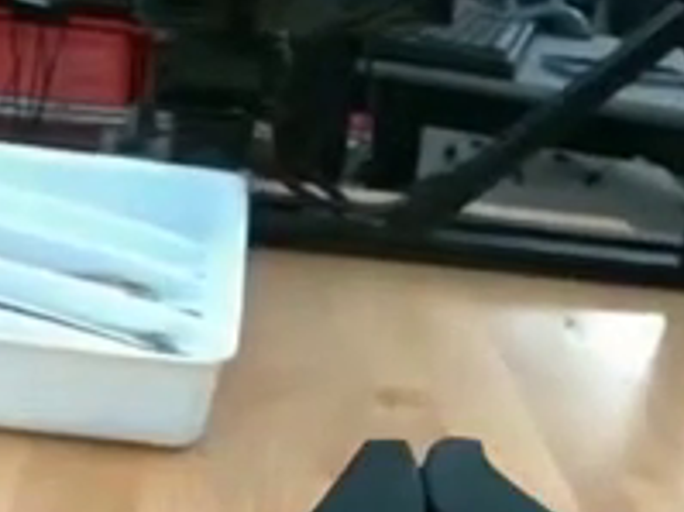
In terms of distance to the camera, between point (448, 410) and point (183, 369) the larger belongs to point (448, 410).
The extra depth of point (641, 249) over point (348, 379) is 257 millimeters.
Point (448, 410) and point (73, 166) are 302 millimeters apart.
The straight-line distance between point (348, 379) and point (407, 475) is 467 millimeters.
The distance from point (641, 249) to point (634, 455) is 322 millimeters.
